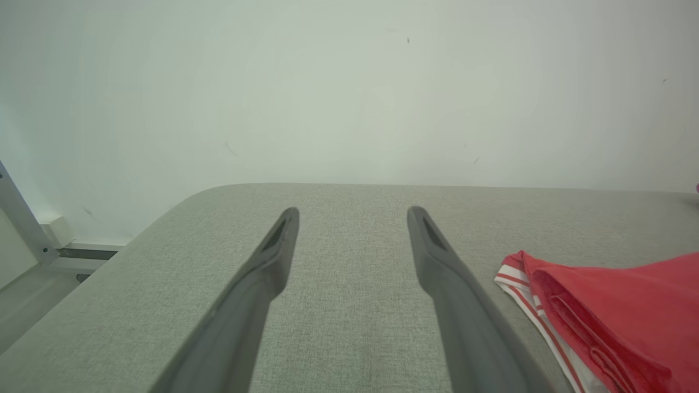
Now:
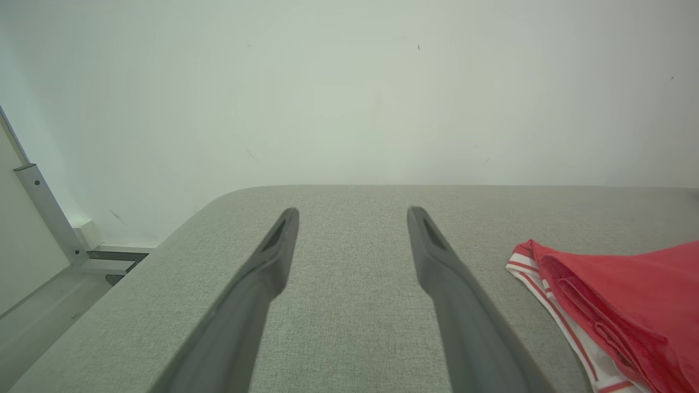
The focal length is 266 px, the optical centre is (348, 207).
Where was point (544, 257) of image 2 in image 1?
[535, 271]
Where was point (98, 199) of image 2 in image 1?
[67, 194]
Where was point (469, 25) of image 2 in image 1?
[461, 18]
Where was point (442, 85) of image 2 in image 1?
[431, 81]
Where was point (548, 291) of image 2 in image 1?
[539, 309]
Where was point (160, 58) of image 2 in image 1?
[131, 43]
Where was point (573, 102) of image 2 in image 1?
[565, 102]
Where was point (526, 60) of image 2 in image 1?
[519, 58]
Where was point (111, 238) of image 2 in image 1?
[82, 235]
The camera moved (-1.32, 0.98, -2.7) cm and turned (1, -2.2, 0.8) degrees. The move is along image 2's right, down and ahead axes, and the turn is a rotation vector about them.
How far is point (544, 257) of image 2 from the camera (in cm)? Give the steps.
In image 1: (535, 271)
Lens distortion: small
With the camera's turn undone = (535, 271) rotated by (-1, 2.2, -0.8) degrees = (553, 275)
Shift in y = 275 - 257 = 18 px
Pixels from centre = 275 - 207 = 68 px
Depth = (focal length * move down - pixels from centre * move ahead) / shift = (266 * 0.98 - 68 * (-2.7)) / 18 = (260.68 - (-183.6)) / 18 = 444.28 / 18 = 24.7 cm
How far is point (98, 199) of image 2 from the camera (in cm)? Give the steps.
In image 1: (67, 194)
Lens distortion: too large to triangulate
Estimated depth ≈ 76.2 cm
